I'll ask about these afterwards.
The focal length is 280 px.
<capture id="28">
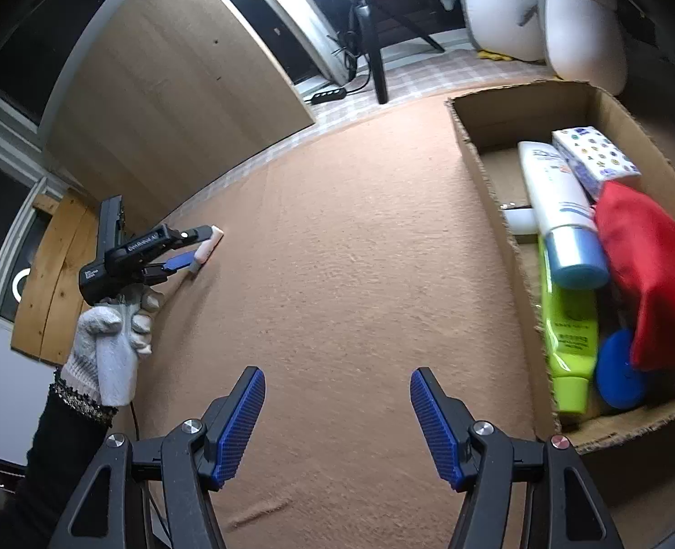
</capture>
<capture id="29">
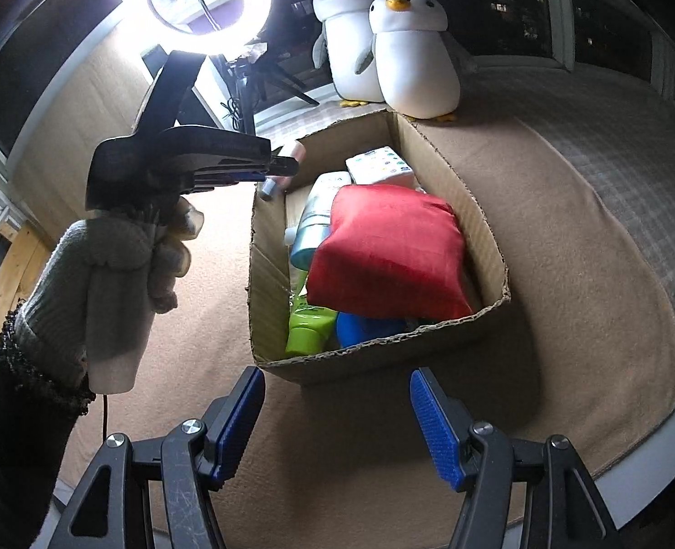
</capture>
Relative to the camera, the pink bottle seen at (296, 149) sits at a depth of 232 millimetres.
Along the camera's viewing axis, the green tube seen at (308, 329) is 200 millimetres out.
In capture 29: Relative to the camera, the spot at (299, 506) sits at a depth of 157 millimetres.
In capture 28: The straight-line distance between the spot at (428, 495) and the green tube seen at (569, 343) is 134 millimetres.
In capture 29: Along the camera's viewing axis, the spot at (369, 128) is 299 millimetres out.
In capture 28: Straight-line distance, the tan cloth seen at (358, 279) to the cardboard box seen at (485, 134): 183 millimetres.
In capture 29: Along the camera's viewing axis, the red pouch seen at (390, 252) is 166 millimetres out.
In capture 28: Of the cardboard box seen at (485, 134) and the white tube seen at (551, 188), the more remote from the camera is the cardboard box.
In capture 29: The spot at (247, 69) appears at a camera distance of 382 millimetres.
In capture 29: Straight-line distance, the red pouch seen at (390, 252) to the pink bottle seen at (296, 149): 137 millimetres.
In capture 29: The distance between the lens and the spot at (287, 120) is 519 millimetres.
